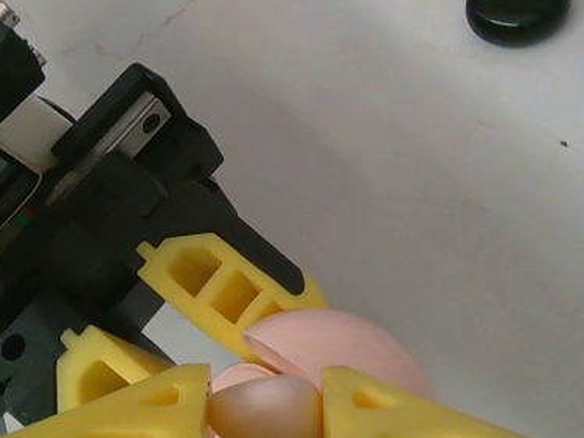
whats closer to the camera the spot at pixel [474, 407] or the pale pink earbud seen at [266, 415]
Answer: the pale pink earbud seen at [266, 415]
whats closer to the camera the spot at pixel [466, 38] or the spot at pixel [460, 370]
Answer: the spot at pixel [460, 370]
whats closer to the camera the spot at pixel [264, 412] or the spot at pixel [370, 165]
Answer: the spot at pixel [264, 412]
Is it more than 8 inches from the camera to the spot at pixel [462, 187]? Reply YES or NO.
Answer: YES
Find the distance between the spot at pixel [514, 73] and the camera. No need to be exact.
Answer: ~12 inches
